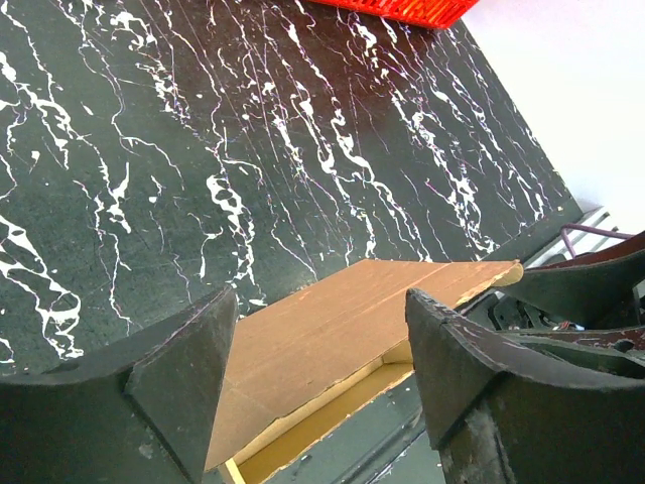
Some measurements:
Input: Guess how far point (509, 396) is from the lens. A rough figure will do.
Output: around 7 cm
Input: Guess how far point (287, 360) is from the lens. A rough figure will do.
Output: around 21 cm
Input: Guess how far point (600, 187) is from the lens. A rough figure will do.
Output: around 69 cm
Input: Guess how far point (494, 459) is from the lens. A rough figure will do.
Output: around 7 cm
